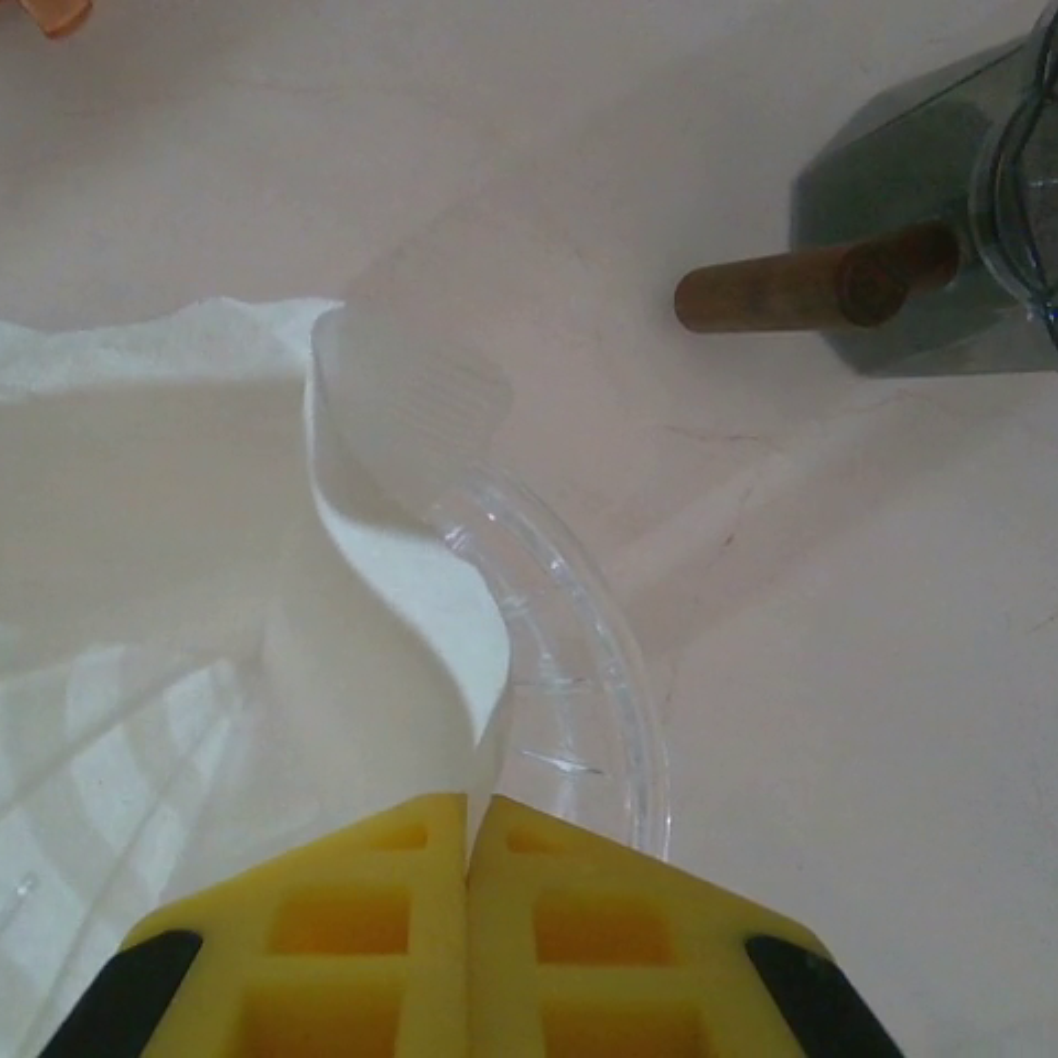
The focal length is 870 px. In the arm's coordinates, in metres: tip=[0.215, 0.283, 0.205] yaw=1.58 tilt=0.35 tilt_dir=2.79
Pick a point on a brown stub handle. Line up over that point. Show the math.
Brown stub handle: at (838, 287)
Going straight down, the gripper lands at: (393, 553)
Offset right in the picture ≈ 0.094 m
Offset up in the picture ≈ 0.072 m
Picture right, in the arm's axes = (cos(yaw), sin(yaw)) = (cos(1.58), sin(1.58)) = (-0.009, 1.000)
Picture up, in the arm's axes = (-sin(yaw), cos(yaw)) = (-1.000, -0.009)
Move = offset right × picture right + offset up × picture up = 0.094 × (-0.009, 1.000) + 0.072 × (-1.000, -0.009) = (-0.073, 0.093) m
New position = tip + move = (0.215, 0.283) + (-0.073, 0.093) = (0.142, 0.376) m
Length of the move = √((-0.073)² + 0.093²) = 0.118 m
Lined up before moving (within 0.02 m)? 0.118 ≥ 0.02, so no
